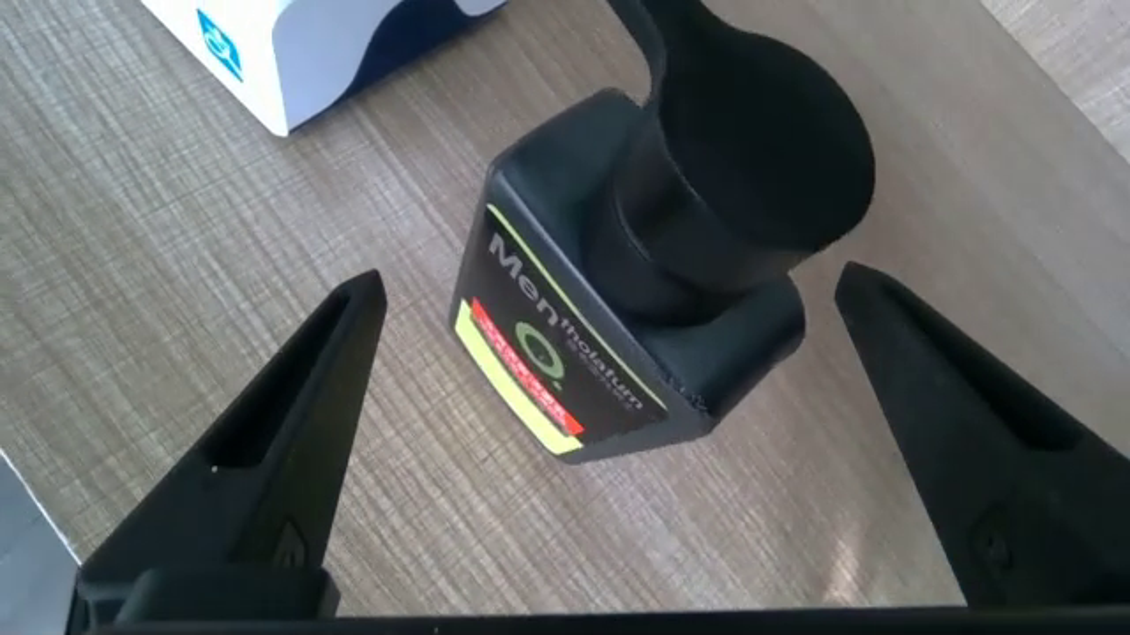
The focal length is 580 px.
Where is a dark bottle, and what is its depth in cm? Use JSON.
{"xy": [661, 203], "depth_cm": 7.5}
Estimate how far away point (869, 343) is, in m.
0.112
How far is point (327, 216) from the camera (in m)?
0.191
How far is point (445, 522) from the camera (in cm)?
17.5
